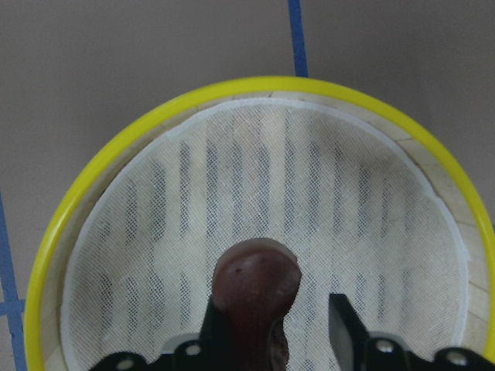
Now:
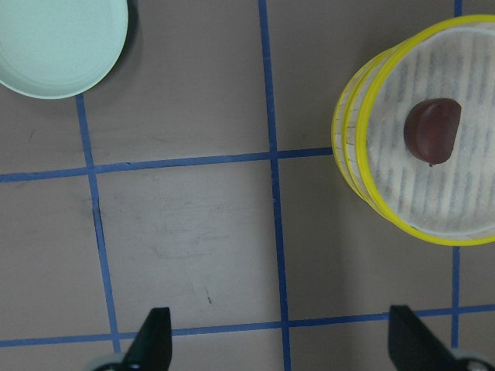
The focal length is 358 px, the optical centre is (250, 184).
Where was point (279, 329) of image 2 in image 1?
out of view
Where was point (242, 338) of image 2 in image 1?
out of view
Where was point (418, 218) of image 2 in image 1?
out of view
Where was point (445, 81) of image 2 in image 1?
[240, 197]
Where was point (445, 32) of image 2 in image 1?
[221, 109]
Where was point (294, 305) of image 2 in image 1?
out of view
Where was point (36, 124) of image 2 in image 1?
out of view
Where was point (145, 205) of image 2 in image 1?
out of view
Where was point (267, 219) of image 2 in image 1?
out of view
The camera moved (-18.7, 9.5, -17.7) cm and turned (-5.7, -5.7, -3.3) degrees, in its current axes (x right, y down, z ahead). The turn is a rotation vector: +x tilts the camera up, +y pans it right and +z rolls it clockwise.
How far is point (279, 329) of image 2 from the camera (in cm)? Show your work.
Match in image 1: out of view, so can't triangulate
Depth by eye ≈ 50.5 cm
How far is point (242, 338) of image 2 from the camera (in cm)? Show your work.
Match in image 1: out of view, so can't triangulate
Depth by eye ≈ 50.7 cm
